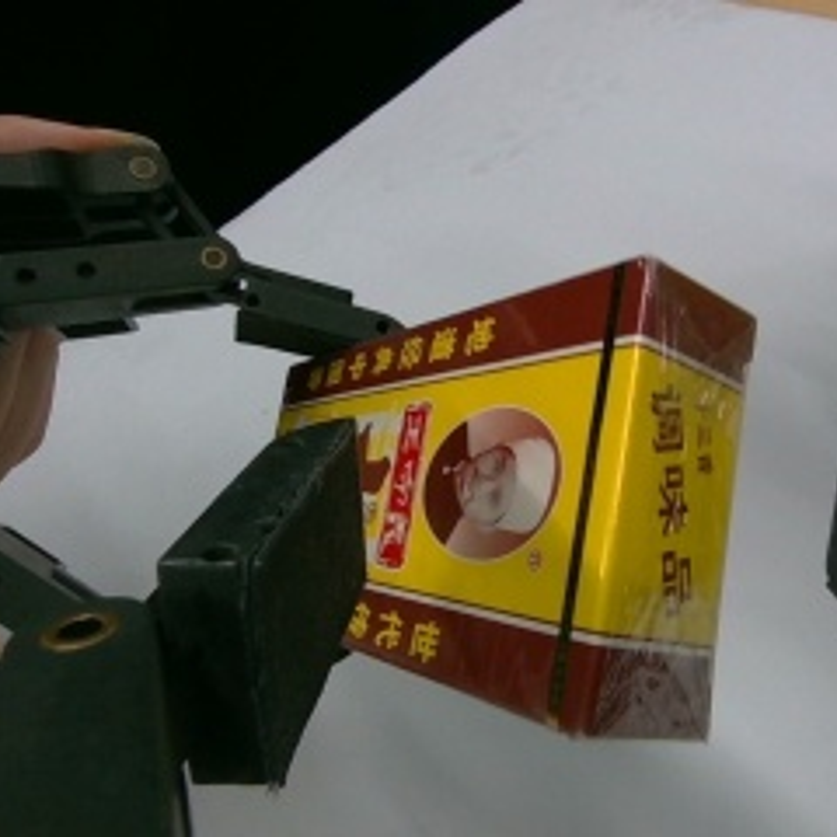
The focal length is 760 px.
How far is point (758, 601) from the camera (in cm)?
23.3
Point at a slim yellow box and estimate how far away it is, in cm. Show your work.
Position in the image: (545, 409)
Endpoints: (480, 695), (527, 293)
Span in the image = sqrt((527 - 480)**2 + (695 - 293)**2) = 405 px
Actual span ~ 5.7 cm
Depth = focal length * actual span / span in the image = 760 * 5.7 / 405 = 10.7 cm
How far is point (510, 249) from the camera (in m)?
0.368
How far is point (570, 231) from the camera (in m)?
0.362
